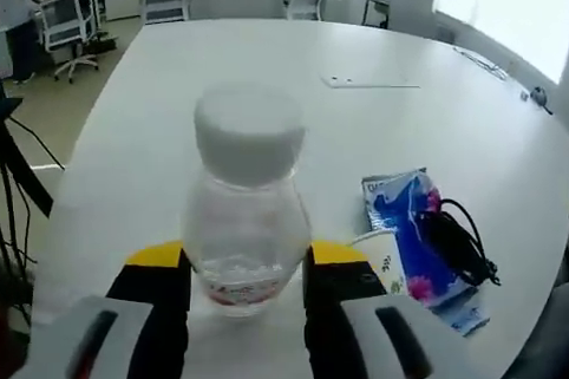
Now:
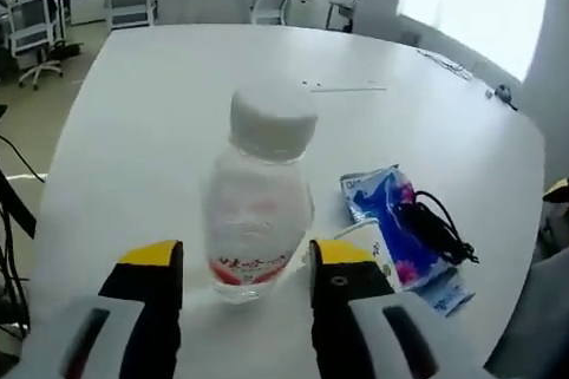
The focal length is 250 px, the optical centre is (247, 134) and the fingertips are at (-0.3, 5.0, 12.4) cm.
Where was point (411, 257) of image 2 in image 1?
[427, 274]
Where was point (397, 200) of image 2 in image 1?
[421, 207]
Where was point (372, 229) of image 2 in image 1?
[387, 240]
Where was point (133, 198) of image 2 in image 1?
[149, 194]
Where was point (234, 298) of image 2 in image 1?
[234, 312]
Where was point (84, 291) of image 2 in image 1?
[95, 285]
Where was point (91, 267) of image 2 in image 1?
[106, 258]
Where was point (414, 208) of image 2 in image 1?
[439, 218]
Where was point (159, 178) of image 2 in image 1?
[176, 175]
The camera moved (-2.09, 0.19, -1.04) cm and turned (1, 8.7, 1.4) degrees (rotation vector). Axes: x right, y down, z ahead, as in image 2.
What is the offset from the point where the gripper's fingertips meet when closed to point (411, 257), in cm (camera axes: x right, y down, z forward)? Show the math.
Match in image 1: (427, 274)
Lens distortion: too large to triangulate
Depth ≈ 18.1 cm
Right of the camera ≈ 15.9 cm
Down from the camera ≈ 12.0 cm
From the fingertips = (right, down, depth) - fingertips = (15.9, 12.0, 18.1) - (-0.3, 5.0, 12.4) = (16.2, 7.0, 5.7) cm
Between the fingers? no
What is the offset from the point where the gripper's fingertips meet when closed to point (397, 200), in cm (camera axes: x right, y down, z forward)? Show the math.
Match in image 1: (421, 207)
Lens distortion: too large to triangulate
Depth ≈ 23.3 cm
Right of the camera ≈ 16.6 cm
Down from the camera ≈ 7.3 cm
From the fingertips = (right, down, depth) - fingertips = (16.6, 7.3, 23.3) - (-0.3, 5.0, 12.4) = (16.9, 2.3, 10.9) cm
Between the fingers? no
